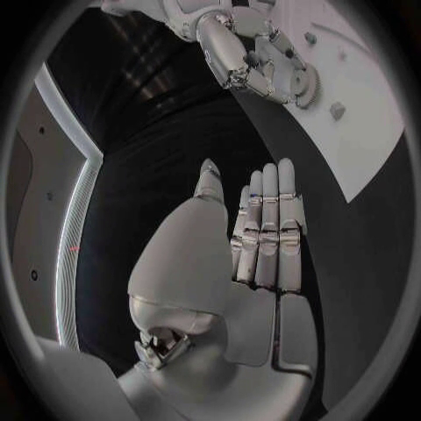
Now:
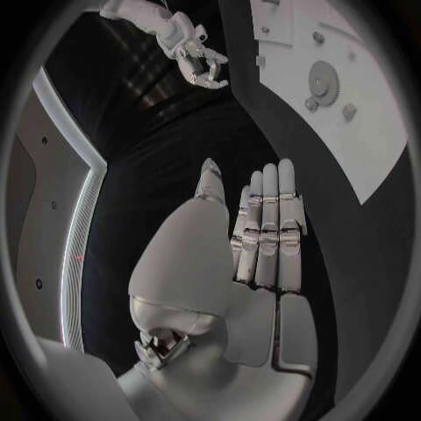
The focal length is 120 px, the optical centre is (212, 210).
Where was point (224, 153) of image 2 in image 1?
[220, 149]
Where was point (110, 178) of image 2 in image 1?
[106, 170]
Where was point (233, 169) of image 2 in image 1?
[228, 165]
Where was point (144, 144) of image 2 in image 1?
[140, 136]
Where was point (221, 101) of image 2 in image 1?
[219, 97]
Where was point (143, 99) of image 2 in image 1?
[141, 91]
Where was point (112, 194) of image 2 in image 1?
[108, 185]
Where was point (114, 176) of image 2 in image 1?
[110, 168]
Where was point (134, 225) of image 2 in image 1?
[129, 217]
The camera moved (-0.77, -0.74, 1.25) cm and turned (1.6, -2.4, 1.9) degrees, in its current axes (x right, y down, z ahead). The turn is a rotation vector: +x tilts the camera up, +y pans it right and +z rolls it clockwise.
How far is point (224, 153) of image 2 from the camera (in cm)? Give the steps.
Match in image 1: (220, 149)
Lens distortion: too large to triangulate
Estimated depth ≈ 81.3 cm
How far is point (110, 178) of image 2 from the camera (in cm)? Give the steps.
Match in image 1: (106, 170)
Lens distortion: too large to triangulate
Estimated depth ≈ 97.1 cm
